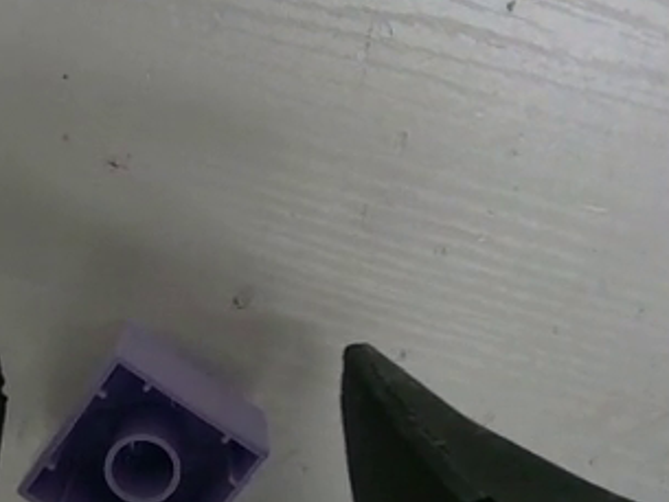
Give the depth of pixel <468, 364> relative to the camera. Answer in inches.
6.8
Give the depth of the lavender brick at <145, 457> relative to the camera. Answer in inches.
5.9
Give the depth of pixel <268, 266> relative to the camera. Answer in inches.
6.4
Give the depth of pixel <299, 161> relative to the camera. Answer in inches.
6.3
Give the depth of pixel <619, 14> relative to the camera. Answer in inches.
6.4
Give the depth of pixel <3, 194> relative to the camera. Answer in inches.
6.0
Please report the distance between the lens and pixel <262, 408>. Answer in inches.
6.6
